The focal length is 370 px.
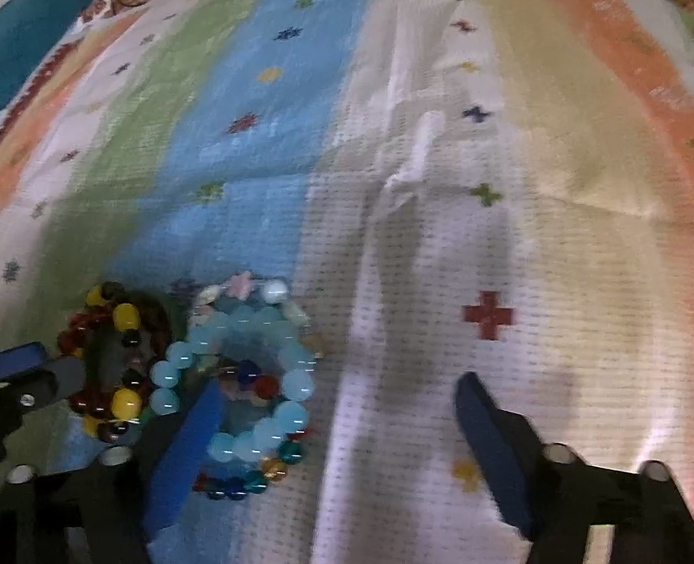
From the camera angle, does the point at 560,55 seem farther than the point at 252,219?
Yes

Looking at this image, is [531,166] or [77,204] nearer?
[531,166]

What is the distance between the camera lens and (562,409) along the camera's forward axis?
0.382 feet

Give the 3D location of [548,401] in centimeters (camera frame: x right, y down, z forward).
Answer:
(7.5, 4.4, 11.9)

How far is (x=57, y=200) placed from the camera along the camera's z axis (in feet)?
0.741

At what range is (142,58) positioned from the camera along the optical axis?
29.2cm

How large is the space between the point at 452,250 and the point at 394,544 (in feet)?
0.382

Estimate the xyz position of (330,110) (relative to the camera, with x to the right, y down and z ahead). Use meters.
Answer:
(-0.009, -0.100, 0.201)

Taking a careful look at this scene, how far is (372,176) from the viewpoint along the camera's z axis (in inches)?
6.79

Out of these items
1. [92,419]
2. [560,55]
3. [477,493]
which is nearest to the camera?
[477,493]

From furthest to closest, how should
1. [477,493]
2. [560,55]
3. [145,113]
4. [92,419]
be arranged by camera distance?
[145,113], [560,55], [92,419], [477,493]

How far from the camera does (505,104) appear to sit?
18.2 cm

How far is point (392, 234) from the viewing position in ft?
0.516

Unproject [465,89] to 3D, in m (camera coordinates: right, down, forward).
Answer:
(0.070, -0.114, 0.192)

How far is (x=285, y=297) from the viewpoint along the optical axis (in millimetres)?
155

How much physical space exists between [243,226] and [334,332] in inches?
2.85

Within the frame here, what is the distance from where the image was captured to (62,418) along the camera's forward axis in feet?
0.489

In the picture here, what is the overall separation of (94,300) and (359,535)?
170 mm

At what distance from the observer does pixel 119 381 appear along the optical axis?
15.5cm

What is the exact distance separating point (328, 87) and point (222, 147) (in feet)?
0.248

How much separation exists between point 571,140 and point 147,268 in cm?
24.0

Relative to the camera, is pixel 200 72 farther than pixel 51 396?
Yes

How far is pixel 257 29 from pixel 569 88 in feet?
0.845
